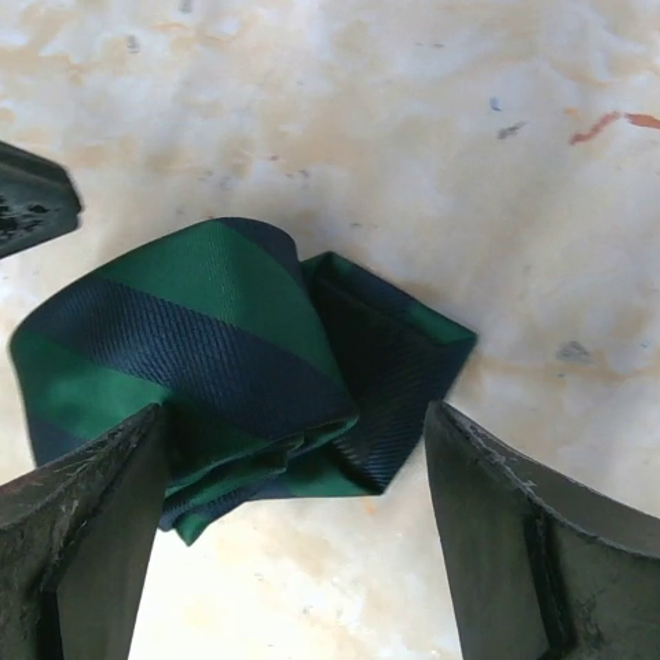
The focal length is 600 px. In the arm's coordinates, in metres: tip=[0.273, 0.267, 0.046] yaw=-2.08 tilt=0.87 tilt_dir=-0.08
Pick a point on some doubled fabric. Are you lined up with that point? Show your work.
Doubled fabric: pixel (294, 360)
Where the gripper would land if lowered straight down: (298, 415)
Gap right in the picture ≈ 0.002 m
Gap up in the picture ≈ 0.015 m
Picture right, in the arm's axes = (cos(yaw), sin(yaw)) = (cos(-2.08), sin(-2.08)) = (-0.487, -0.873)
Picture up, in the arm's axes = (-sin(yaw), cos(yaw)) = (0.873, -0.487)
Move = gap right × picture right + gap up × picture up = 0.002 × (-0.487, -0.873) + 0.015 × (0.873, -0.487) = (0.012, -0.009) m
New position = tip + move = (0.273, 0.267) + (0.012, -0.009) = (0.285, 0.258) m
Distance to move = √(0.012² + (-0.009)²) = 0.015 m
Lined up (within 0.02 m)? 0.015 < 0.02, so yes
